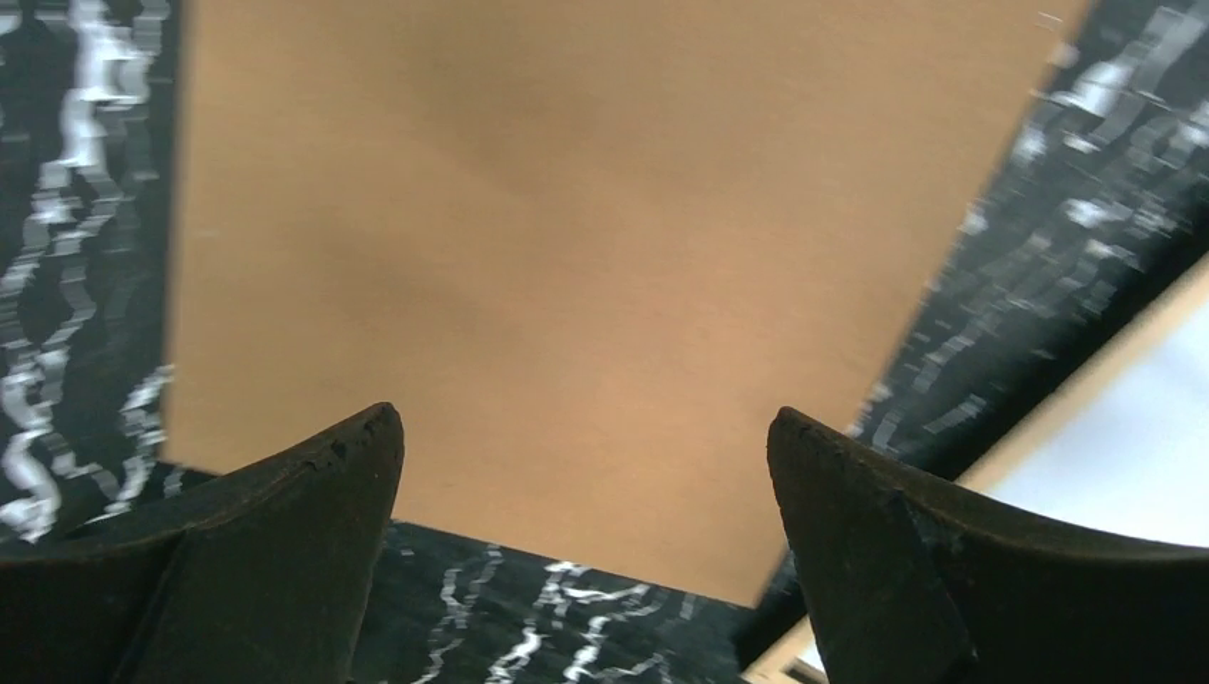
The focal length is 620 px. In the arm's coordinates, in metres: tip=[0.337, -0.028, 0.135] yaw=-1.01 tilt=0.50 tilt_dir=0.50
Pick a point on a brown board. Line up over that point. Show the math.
Brown board: at (568, 221)
Going straight down, the gripper lands at: (578, 285)
Offset right in the picture ≈ -0.004 m
Offset up in the picture ≈ 0.027 m
Picture right, in the arm's axes = (cos(yaw), sin(yaw)) = (cos(-1.01), sin(-1.01)) = (0.532, -0.847)
Picture up, in the arm's axes = (-sin(yaw), cos(yaw)) = (0.847, 0.532)
Move = offset right · picture right + offset up · picture up = -0.004 · (0.532, -0.847) + 0.027 · (0.847, 0.532) = (0.021, 0.018) m
Target = tip + move = (0.337, -0.028) + (0.021, 0.018) = (0.358, -0.010) m
Distance to move = √(0.021² + 0.018²) = 0.028 m
Lined up before moving (within 0.02 m)? 0.028 ≥ 0.02, so no
